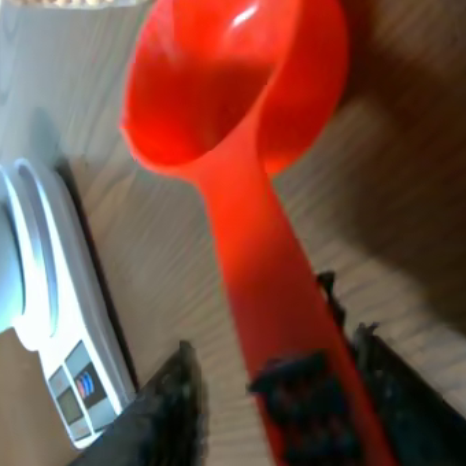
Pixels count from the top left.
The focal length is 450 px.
I'm the arm. In my wrist camera, how far is the red scoop seen at (x=239, y=70) above or below where I'm pointing? Answer: Up by 0.057 m.
Compute the depth of the red scoop seen at (x=239, y=70) in camera coordinates. Answer: 0.128 m.
What lateral offset do the fingertips have to make up to be aligned with the red scoop seen at (x=239, y=70)? Answer: Left by 0.007 m.
